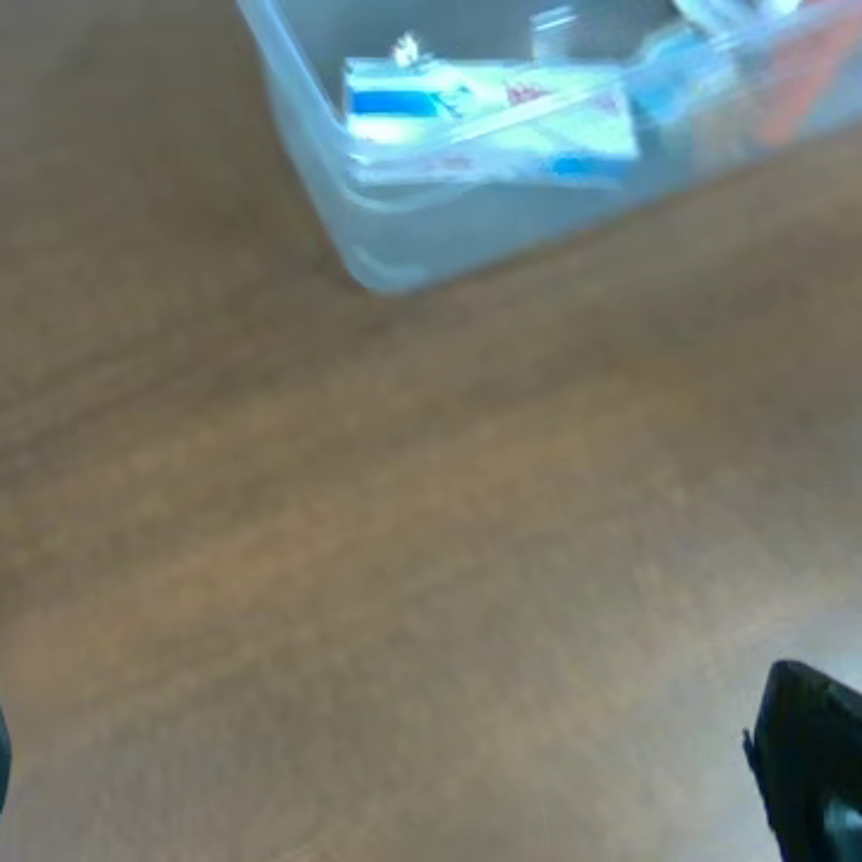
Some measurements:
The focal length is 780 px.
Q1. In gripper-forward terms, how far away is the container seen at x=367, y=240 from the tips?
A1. 22.8 cm

